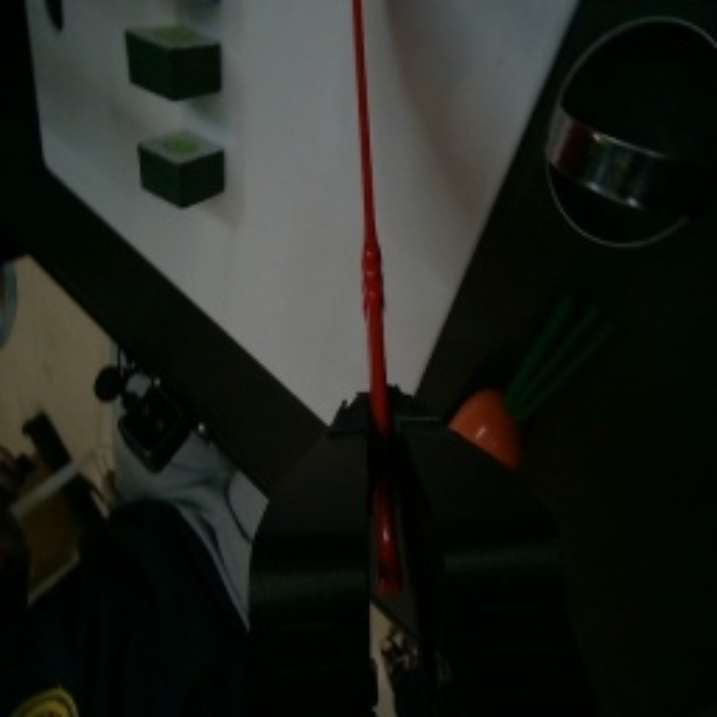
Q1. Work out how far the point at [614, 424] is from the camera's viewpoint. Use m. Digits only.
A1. 0.213

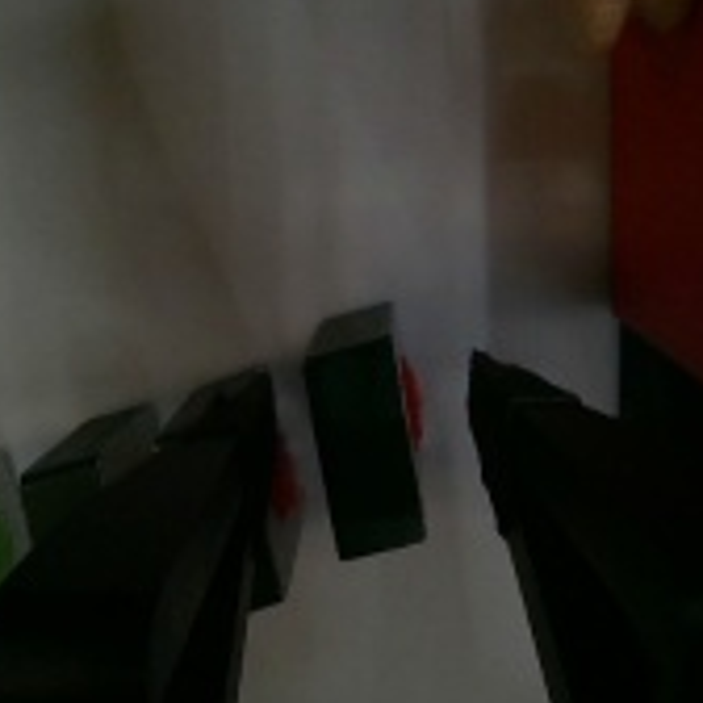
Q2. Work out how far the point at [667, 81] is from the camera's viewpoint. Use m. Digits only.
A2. 0.132

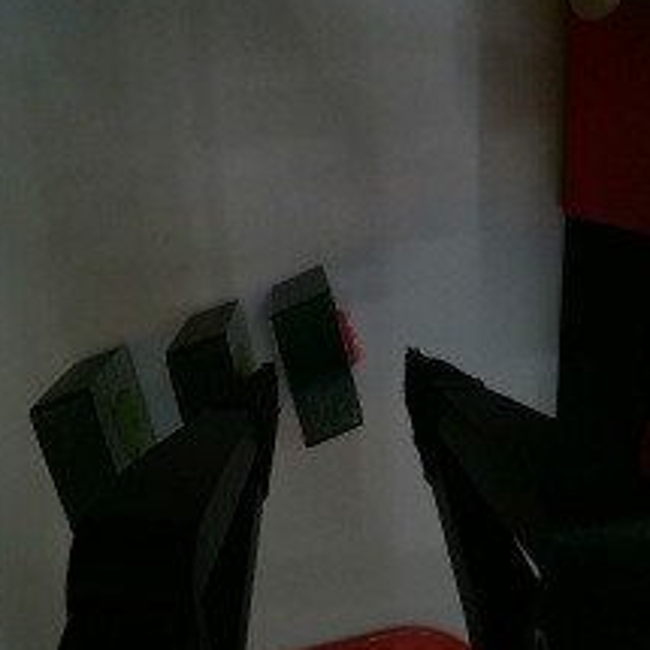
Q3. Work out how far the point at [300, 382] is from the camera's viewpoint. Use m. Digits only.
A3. 0.165

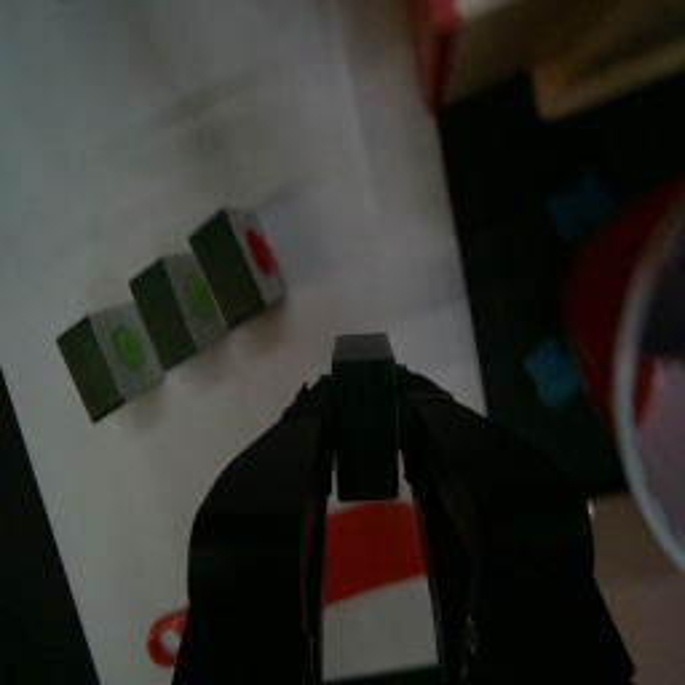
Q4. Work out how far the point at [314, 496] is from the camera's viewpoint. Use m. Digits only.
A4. 0.093

